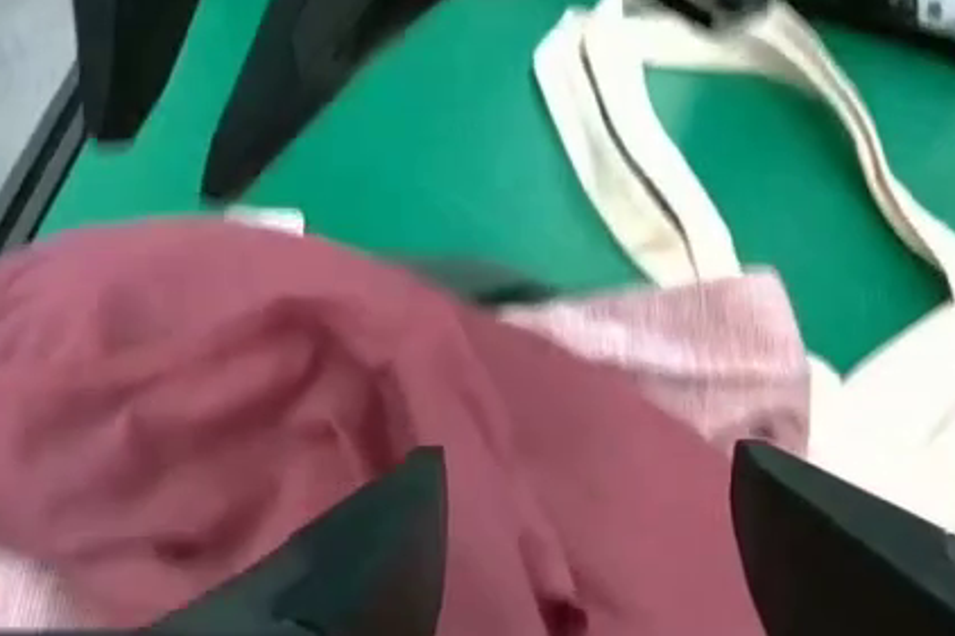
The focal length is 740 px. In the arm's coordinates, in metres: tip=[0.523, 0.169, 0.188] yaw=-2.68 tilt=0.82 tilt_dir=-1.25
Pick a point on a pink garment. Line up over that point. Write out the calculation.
Pink garment: at (155, 388)
Where the gripper would land: (517, 565)
Offset right in the image ≈ -0.087 m
Offset up in the image ≈ 0.042 m
Image right, in the arm's axes = (cos(yaw), sin(yaw)) = (cos(-2.68), sin(-2.68)) = (-0.895, -0.445)
Image up, in the arm's axes = (-sin(yaw), cos(yaw)) = (0.445, -0.895)
Move = offset right × image right + offset up × image up = -0.087 × (-0.895, -0.445) + 0.042 × (0.445, -0.895) = (0.097, 0.001) m
Goal = tip + move = (0.523, 0.169) + (0.097, 0.001) = (0.620, 0.170) m
Length of the move = √(0.097² + 0.001²) = 0.097 m
Lined up to begin with (within 0.02 m)? 0.097 ≥ 0.02, so no
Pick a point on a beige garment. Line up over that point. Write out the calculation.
Beige garment: at (702, 340)
Where the gripper would land: (517, 565)
Offset right in the image ≈ 0.063 m
Offset up in the image ≈ 0.076 m
Image right, in the arm's axes = (cos(yaw), sin(yaw)) = (cos(-2.68), sin(-2.68)) = (-0.895, -0.445)
Image up, in the arm's axes = (-sin(yaw), cos(yaw)) = (0.445, -0.895)
Move = offset right × image right + offset up × image up = 0.063 × (-0.895, -0.445) + 0.076 × (0.445, -0.895) = (-0.023, -0.096) m
Goal = tip + move = (0.523, 0.169) + (-0.023, -0.096) = (0.500, 0.073) m
Length of the move = √((-0.023)² + (-0.096)²) = 0.099 m
Lined up to begin with (within 0.02 m)? 0.099 ≥ 0.02, so no
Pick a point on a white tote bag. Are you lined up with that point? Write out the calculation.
White tote bag: at (933, 428)
Where the gripper would land: (517, 565)
Offset right in the image ≈ 0.209 m
Offset up in the image ≈ 0.087 m
Image right, in the arm's axes = (cos(yaw), sin(yaw)) = (cos(-2.68), sin(-2.68)) = (-0.895, -0.445)
Image up, in the arm's axes = (-sin(yaw), cos(yaw)) = (0.445, -0.895)
Move = offset right × image right + offset up × image up = 0.209 × (-0.895, -0.445) + 0.087 × (0.445, -0.895) = (-0.148, -0.171) m
Goal = tip + move = (0.523, 0.169) + (-0.148, -0.171) = (0.375, -0.002) m
Length of the move = √((-0.148)² + (-0.171)²) = 0.226 m
Lined up (within 0.02 m)? 0.226 ≥ 0.02, so no
